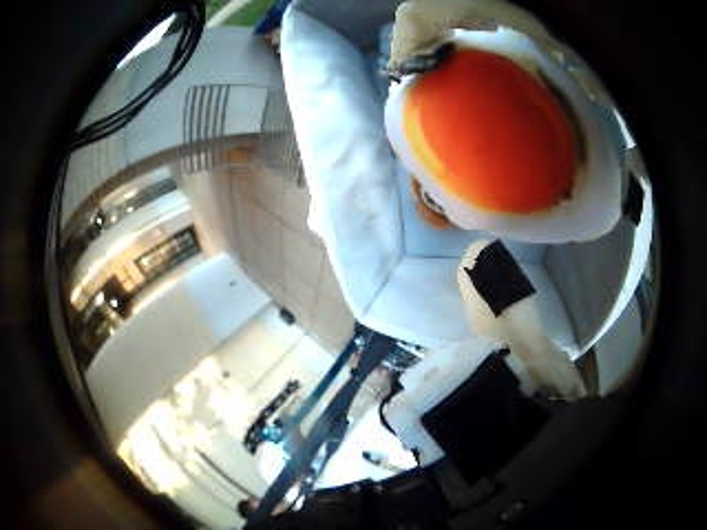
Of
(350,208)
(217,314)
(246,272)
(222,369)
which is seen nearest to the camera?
(350,208)

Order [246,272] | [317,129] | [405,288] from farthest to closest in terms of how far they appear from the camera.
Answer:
[246,272]
[405,288]
[317,129]

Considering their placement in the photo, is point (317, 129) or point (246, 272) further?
point (246, 272)

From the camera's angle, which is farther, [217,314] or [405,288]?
[217,314]

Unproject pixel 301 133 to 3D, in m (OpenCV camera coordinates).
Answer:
(-0.035, -0.089, 0.097)

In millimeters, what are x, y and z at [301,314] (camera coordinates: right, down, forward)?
(-859, 908, 2702)

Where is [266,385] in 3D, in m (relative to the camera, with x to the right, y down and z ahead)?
(-1.446, 2.090, 2.205)

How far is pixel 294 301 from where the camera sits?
102.42 inches

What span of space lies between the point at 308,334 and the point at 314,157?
133.00 inches

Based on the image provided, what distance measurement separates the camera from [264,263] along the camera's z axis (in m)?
2.58

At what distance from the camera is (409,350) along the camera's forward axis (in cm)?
50.3

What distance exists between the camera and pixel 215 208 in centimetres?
282.8

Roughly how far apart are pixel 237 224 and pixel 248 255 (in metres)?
0.60

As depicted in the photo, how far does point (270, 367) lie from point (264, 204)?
263.3cm

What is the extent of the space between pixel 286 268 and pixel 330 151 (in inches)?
90.29

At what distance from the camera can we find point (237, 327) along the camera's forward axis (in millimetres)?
2584

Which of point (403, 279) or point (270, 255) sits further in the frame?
point (270, 255)

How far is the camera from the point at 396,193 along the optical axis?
209 millimetres

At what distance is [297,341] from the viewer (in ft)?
9.47

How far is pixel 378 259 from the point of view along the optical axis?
18.9cm

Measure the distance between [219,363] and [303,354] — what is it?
1570 millimetres

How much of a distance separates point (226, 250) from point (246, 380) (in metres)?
3.00

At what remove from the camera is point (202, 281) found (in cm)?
296.7
